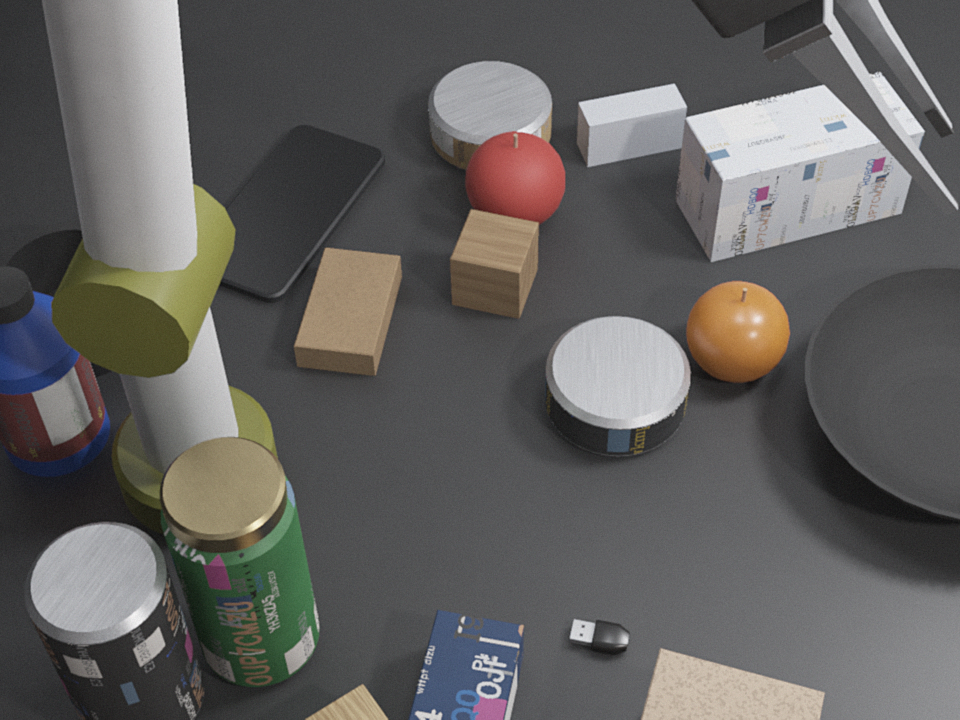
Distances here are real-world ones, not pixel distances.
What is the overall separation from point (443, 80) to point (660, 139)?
156 millimetres

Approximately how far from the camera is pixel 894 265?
3.263 feet

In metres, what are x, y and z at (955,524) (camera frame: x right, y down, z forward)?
(0.269, 0.093, 0.868)

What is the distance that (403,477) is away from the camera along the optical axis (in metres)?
0.895

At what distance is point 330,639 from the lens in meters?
0.829

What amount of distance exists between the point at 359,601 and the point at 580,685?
13.0cm

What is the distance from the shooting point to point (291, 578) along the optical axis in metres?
0.751

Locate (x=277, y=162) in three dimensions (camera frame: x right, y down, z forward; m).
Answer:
(-0.139, -0.136, 1.053)

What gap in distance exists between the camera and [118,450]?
86.8cm

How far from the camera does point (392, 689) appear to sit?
809mm

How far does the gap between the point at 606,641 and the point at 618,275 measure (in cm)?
27.2

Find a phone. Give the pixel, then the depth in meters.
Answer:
(295, 208), 1.025 meters

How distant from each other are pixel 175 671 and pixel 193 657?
2.6cm

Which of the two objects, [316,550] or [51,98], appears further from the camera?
[51,98]

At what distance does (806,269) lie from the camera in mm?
993

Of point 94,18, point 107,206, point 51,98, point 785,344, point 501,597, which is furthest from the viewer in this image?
point 51,98

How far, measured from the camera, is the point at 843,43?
0.533 m

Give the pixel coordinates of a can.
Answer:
(114, 625)

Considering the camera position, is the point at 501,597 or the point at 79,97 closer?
the point at 79,97
